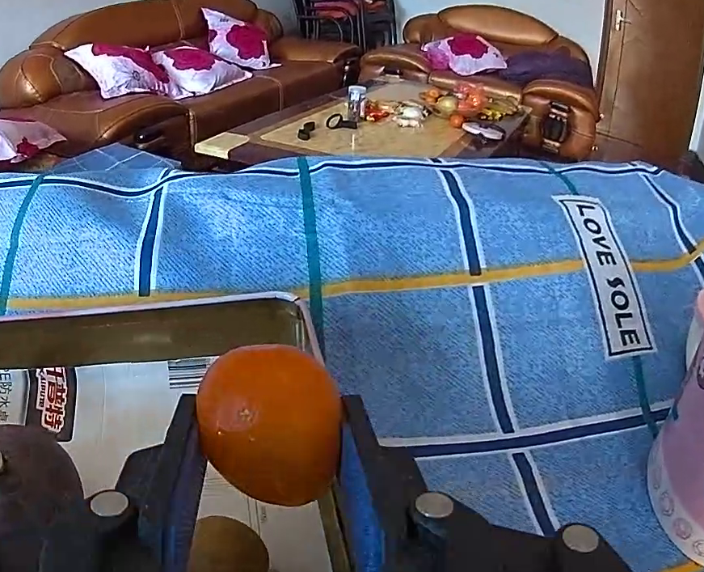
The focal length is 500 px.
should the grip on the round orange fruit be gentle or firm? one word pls Gentle
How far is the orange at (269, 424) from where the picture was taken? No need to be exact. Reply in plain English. The estimated depth of the orange at (269, 424) from the camera is 10 centimetres.
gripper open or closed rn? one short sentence The gripper is closed on a round orange fruit.
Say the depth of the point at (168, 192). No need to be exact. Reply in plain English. From the lens, the point at (168, 192) is about 24 centimetres away.
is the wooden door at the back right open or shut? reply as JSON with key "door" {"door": "shut"}
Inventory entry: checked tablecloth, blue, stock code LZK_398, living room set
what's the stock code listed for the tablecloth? Stock code LZK_398
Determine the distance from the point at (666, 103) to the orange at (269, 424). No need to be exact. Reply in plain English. The real-world distance between the point at (666, 103) and the orange at (269, 424) is approximately 432 centimetres.
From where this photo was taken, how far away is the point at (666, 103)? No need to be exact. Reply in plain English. The distance from the camera to the point at (666, 103) is 322 centimetres.
